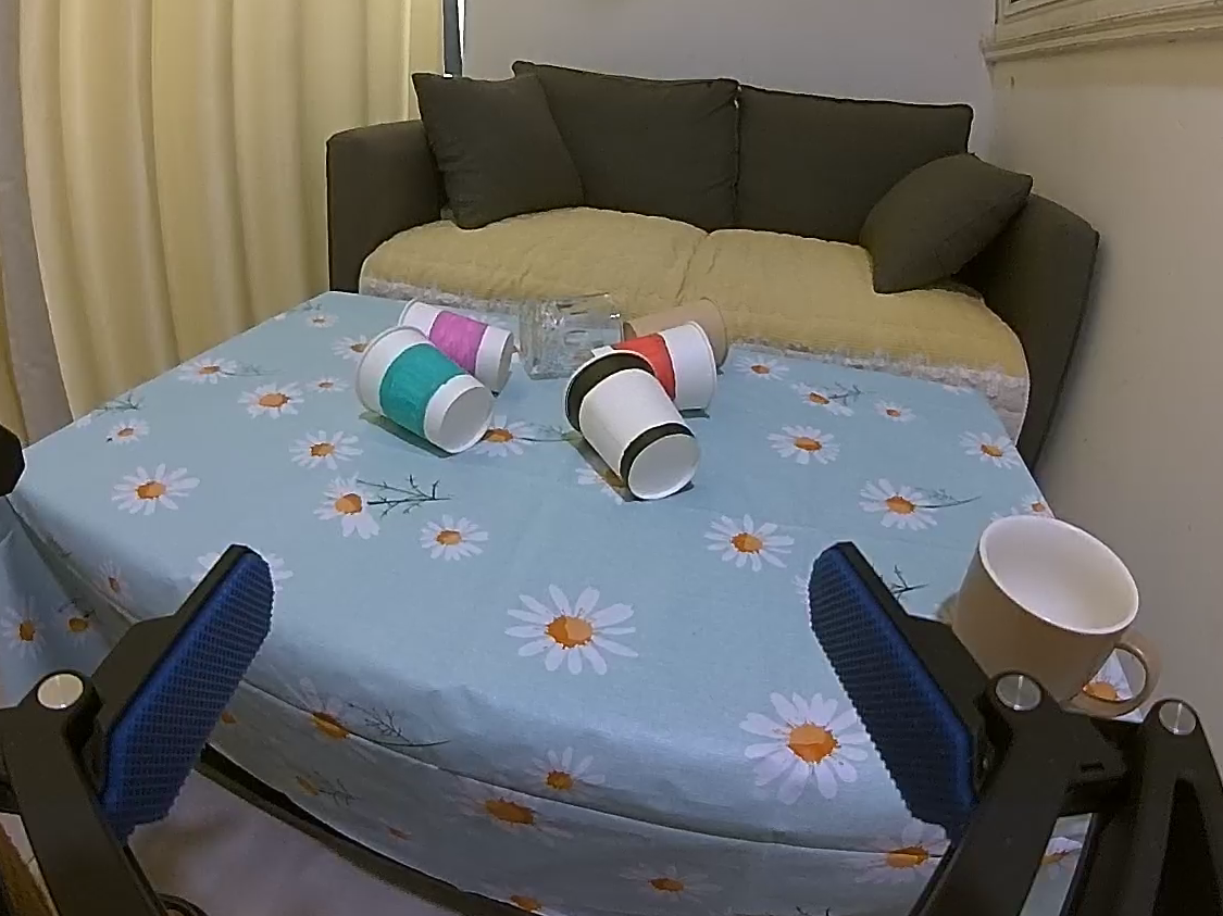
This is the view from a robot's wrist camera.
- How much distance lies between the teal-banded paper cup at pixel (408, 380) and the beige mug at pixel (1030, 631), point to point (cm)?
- About 41.6 centimeters apart.
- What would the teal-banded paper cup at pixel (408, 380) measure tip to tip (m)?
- around 0.108 meters
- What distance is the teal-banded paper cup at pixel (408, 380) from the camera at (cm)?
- I'd estimate 47.3 centimeters.
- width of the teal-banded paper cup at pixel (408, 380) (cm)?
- Approximately 6.0 centimeters.
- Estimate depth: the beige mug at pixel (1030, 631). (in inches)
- Around 8.7 inches.
